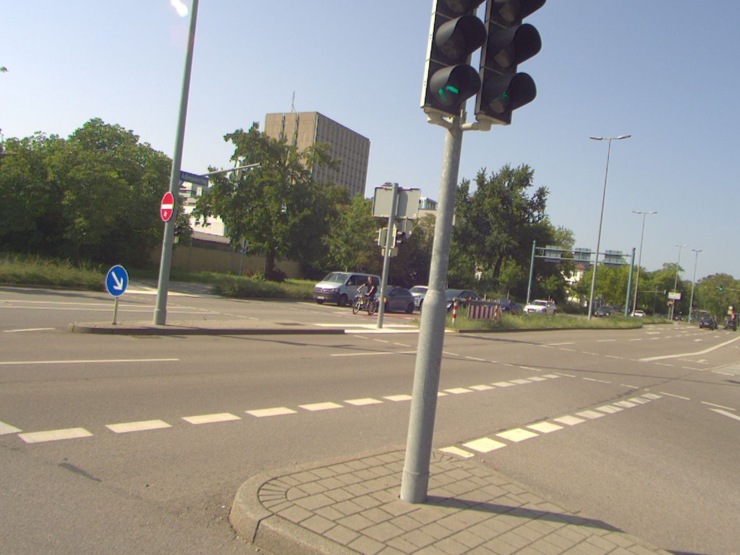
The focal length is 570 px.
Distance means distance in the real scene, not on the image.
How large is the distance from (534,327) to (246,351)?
59.8 ft

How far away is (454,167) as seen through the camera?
3557 mm

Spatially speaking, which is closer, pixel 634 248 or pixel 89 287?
pixel 89 287

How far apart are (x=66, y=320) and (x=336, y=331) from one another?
6284 millimetres

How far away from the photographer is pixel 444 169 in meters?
3.55

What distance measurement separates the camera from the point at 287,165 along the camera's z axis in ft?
155

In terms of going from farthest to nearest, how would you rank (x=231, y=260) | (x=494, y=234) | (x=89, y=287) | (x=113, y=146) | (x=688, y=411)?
(x=494, y=234), (x=231, y=260), (x=113, y=146), (x=89, y=287), (x=688, y=411)

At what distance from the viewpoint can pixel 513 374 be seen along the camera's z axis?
10802mm

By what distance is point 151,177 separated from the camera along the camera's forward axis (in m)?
29.7

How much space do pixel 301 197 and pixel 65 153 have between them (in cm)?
1687

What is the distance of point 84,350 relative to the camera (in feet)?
28.4

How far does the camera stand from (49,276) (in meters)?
23.2

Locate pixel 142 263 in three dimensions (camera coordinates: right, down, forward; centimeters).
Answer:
(-1529, -90, 3911)

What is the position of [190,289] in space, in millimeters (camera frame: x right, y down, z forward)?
(-9397, 617, 30442)

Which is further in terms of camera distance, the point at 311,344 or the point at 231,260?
the point at 231,260

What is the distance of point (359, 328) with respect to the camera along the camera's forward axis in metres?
17.7

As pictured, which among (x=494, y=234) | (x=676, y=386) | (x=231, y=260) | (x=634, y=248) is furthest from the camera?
(x=494, y=234)

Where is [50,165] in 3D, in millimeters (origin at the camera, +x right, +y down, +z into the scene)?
(-17382, -5837, 31839)

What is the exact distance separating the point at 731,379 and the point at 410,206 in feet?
33.1

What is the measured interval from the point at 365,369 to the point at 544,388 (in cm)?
301

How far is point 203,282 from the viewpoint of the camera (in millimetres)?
35782

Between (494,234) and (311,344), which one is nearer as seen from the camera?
(311,344)

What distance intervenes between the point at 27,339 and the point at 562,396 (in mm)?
8485
